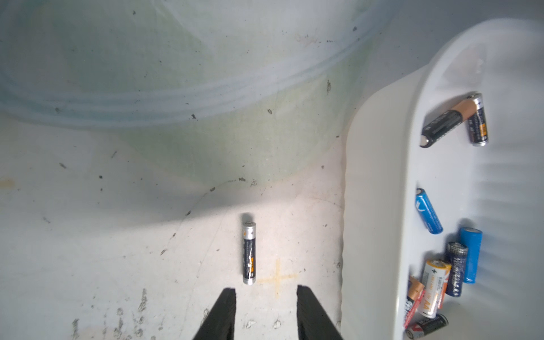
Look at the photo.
(1) Given the gripper's current pointing direction, how far ahead of the fingertips is the dark battery at (456, 249), in meters? Use a full sentence.
Solution: The forward distance from the fingertips along the gripper's axis to the dark battery at (456, 249) is 0.066 m.
(2) Please report the left/right offset of the black-and-silver battery at (248, 228) from the gripper. Use meters. Use a full sentence.
Solution: With respect to the gripper tips, the lateral displacement of the black-and-silver battery at (248, 228) is 0.013 m to the left.
(3) how much further does the gripper need to advance to be level with the black-and-silver battery at (248, 228)
Use meters. Use a full sentence.
Solution: The black-and-silver battery at (248, 228) lies ahead of the gripper tips, along the gripper axis, by 0.041 m.
(4) How far should you strafe to line up with the slim dark-blue battery at (424, 206), in meters? Use a full sentence.
Solution: Measured left/right from the fingertips, the slim dark-blue battery at (424, 206) sits 0.133 m to the right.
(5) Is the dark battery at (456, 249) on the left or right of the gripper as seen in the photo? Use a full sentence.
Solution: Measured against the claw, the dark battery at (456, 249) lies right.
